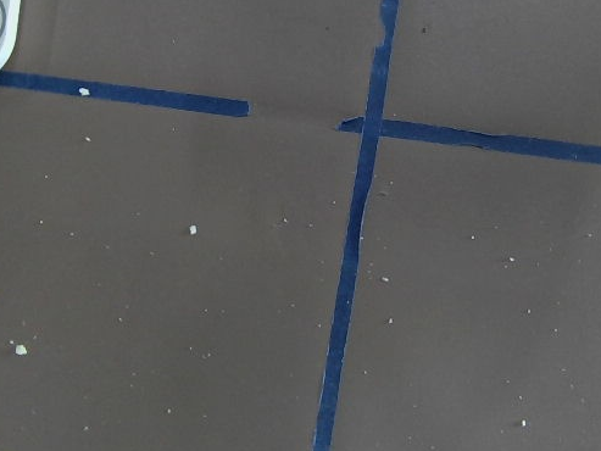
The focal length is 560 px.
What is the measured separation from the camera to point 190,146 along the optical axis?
334 mm

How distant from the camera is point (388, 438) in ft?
1.05

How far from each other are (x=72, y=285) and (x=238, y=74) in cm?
16.0

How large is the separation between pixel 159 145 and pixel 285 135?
7.6 cm

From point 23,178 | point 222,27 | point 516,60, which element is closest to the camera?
point 516,60

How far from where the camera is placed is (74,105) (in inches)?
13.58

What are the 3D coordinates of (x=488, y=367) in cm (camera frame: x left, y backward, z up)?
(-10.5, -31.0, -7.9)

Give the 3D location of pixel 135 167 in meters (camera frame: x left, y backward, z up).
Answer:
(0.097, -0.340, 0.034)

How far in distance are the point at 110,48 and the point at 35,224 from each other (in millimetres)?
115

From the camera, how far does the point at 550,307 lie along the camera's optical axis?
30.4 centimetres

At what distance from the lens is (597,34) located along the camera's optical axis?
0.973ft

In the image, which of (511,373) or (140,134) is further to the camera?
(140,134)

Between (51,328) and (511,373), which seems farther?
(51,328)

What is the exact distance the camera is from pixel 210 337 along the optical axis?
335 mm

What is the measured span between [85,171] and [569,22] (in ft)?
0.95

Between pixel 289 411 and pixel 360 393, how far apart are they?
42 millimetres

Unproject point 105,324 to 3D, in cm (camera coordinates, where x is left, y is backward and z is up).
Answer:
(11.5, -34.5, -5.9)

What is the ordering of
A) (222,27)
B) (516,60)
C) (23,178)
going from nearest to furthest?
(516,60), (222,27), (23,178)

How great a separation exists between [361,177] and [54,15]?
21.0 cm

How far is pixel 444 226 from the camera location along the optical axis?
313 mm

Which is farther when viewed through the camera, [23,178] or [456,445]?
[23,178]

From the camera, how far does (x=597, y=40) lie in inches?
11.68

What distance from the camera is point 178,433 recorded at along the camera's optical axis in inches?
13.33
